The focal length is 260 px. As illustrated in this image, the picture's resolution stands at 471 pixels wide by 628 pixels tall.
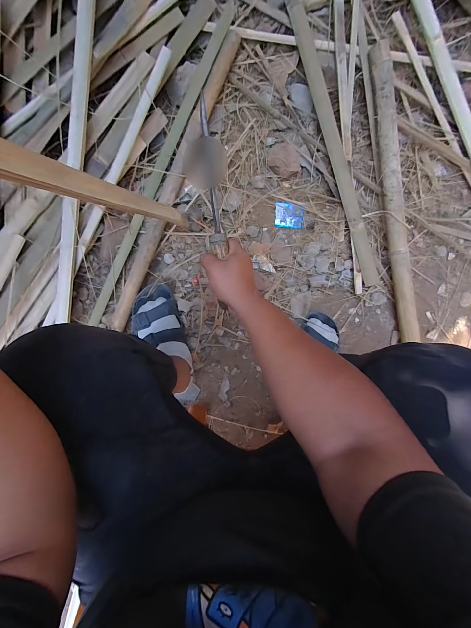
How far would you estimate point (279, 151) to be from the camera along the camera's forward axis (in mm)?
615

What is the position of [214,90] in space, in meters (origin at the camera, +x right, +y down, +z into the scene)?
(-0.045, -0.492, 0.564)

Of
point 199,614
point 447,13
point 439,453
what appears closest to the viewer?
point 199,614

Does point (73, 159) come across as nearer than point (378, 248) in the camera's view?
Yes

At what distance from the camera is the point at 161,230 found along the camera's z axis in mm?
604

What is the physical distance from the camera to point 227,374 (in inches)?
27.01

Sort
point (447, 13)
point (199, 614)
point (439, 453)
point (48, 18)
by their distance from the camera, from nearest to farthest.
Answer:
point (199, 614)
point (439, 453)
point (48, 18)
point (447, 13)

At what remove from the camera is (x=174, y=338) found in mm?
627

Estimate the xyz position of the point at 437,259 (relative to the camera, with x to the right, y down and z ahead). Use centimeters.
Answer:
(53.1, -14.2, 67.2)

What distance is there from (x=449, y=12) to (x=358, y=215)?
481mm

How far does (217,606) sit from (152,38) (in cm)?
87.4

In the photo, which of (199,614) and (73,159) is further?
(73,159)

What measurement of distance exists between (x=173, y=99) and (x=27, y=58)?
0.923ft

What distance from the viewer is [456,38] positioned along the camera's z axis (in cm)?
58.1

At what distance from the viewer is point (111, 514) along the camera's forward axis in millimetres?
251

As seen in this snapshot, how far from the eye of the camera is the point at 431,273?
0.681m

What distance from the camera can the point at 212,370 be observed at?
686mm

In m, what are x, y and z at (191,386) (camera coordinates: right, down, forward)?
(-0.119, 0.198, 0.693)

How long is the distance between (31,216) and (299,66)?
2.276 ft

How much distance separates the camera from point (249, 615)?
0.575 ft

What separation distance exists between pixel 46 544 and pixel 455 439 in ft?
1.164

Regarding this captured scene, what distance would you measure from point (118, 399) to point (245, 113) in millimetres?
685
